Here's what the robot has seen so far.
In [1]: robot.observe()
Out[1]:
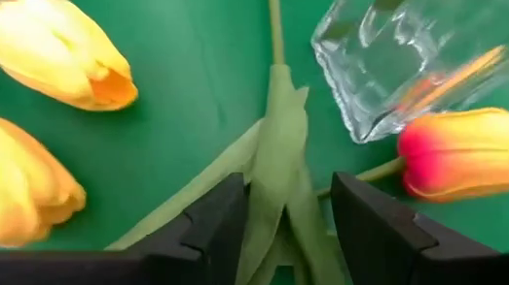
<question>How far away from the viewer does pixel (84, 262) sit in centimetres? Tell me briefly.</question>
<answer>3.5 cm.</answer>
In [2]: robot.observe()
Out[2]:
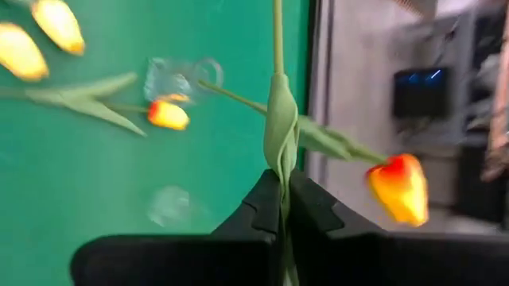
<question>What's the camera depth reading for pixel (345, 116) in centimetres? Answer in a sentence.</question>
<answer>I'd say 214.7 cm.</answer>
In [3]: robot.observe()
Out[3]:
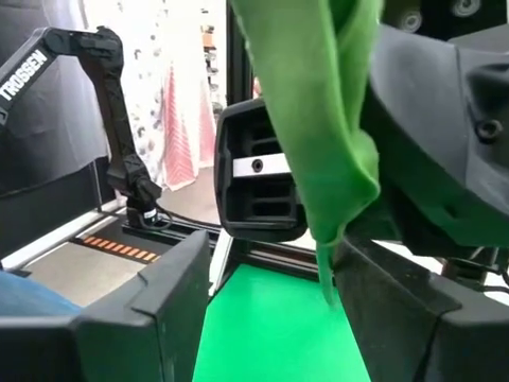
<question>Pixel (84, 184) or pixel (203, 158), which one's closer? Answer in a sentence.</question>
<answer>Pixel (84, 184) is the nearer one.</answer>
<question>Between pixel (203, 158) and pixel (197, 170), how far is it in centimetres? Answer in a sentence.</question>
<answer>It's about 18.1 cm.</answer>
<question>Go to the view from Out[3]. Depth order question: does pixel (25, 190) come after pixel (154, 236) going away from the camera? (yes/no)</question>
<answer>Yes</answer>
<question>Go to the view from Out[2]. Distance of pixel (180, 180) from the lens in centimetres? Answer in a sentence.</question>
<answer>Pixel (180, 180) sits about 36.5 cm away.</answer>
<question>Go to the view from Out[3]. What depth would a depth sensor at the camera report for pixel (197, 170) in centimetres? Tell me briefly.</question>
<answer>Approximately 357.8 cm.</answer>
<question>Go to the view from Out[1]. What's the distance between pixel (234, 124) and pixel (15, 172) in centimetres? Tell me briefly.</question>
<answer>approx 6.9 cm</answer>
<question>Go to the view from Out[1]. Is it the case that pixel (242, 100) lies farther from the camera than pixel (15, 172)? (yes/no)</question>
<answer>Yes</answer>
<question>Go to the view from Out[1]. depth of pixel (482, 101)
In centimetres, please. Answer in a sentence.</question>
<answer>It's 13.2 cm away.</answer>
